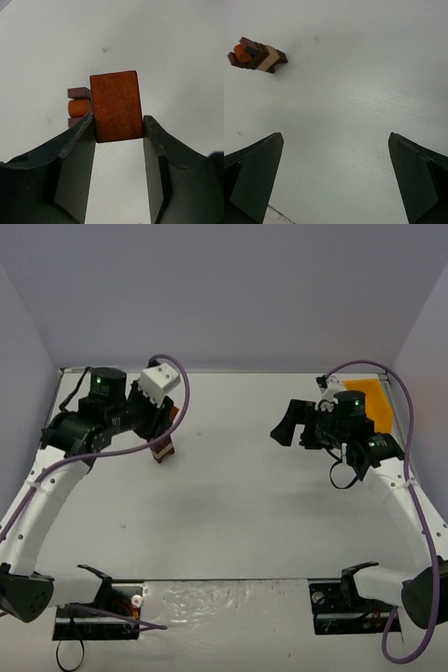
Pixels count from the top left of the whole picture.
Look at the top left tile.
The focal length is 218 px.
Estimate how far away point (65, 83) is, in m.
0.469
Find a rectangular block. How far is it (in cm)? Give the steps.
Location: (115, 106)
Edges: (112, 72), (120, 140)
Size in pixels = sqrt((120 - 112)**2 + (140 - 72)**2) = 68 px
Real size ~ 4.3 cm
Distance from the camera = focal length * real size / size in pixels = 218 * 4.3 / 68 = 13.8 cm
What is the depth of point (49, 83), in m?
0.474
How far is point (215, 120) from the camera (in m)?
0.421
